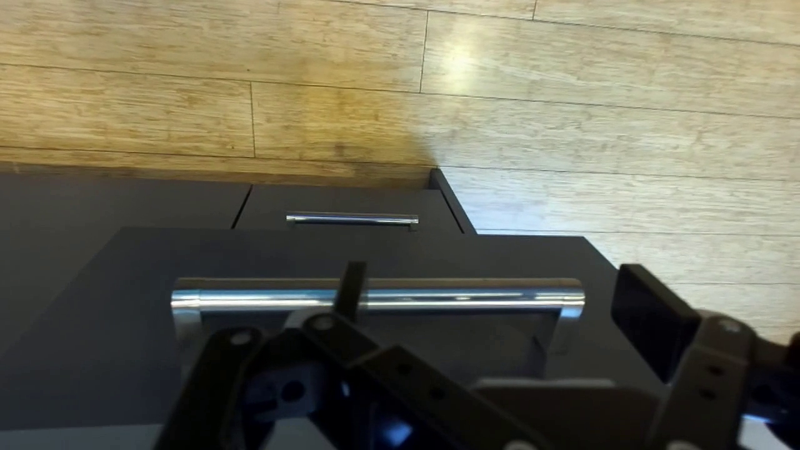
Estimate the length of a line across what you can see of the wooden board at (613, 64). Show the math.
Actual span: about 13.0 cm
Opposite edges: (610, 104), (616, 29)
Span in the image = sqrt((616 - 610)^2 + (104 - 29)^2) = 75 px
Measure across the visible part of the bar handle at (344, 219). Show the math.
Actual span: about 17.3 cm
Opposite edges: (285, 217), (418, 222)
Span in the image = sqrt((418 - 285)^2 + (222 - 217)^2) = 133 px
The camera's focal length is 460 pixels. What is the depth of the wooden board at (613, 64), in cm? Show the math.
Depth = focal length * actual span / span in the image = 460 * 13.0 / 75 = 79.7 cm
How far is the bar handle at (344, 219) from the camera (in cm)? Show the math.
Depth = focal length * actual span / span in the image = 460 * 17.3 / 133 = 59.8 cm
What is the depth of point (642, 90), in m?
0.858
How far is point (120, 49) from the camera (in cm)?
73.2
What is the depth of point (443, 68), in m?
0.798
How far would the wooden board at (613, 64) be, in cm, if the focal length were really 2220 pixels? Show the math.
Depth = focal length * actual span / span in the image = 2220 * 13.0 / 75 = 384.8 cm
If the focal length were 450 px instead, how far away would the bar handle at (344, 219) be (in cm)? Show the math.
Depth = focal length * actual span / span in the image = 450 * 17.3 / 133 = 58.5 cm
